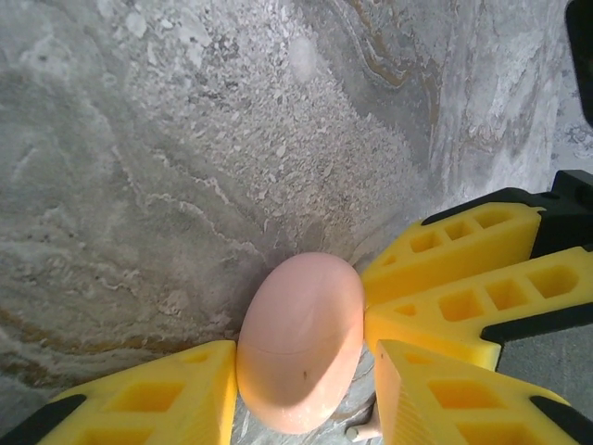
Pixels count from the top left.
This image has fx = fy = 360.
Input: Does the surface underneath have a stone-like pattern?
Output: Yes, it has grey veined patterning.
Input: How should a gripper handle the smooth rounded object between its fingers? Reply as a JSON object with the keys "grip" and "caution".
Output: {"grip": "close gently on opposite sides around its middle", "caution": "the smooth curved surface could slip, so avoid squeezing too hard"}
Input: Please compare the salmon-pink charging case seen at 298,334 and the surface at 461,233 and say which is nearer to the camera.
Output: The salmon-pink charging case seen at 298,334.
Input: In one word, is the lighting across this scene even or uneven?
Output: Uneven
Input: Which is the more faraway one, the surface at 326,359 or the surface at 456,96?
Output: The surface at 456,96.
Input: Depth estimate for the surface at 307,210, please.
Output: 115 mm.
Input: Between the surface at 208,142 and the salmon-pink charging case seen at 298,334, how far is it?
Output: 50 mm.
